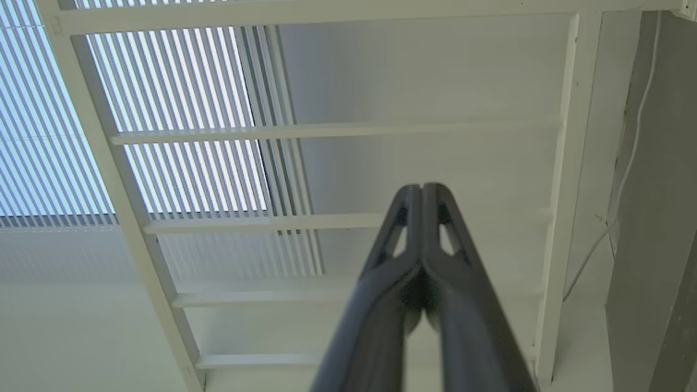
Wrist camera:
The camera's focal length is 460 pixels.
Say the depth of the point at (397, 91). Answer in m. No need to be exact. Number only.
0.97
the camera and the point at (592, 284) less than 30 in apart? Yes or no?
no
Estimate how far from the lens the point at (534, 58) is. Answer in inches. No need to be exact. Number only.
35
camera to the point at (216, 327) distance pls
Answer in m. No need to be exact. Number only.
1.16
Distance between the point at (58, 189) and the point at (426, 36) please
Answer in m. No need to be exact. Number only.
1.00
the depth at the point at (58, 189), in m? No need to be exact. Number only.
1.23
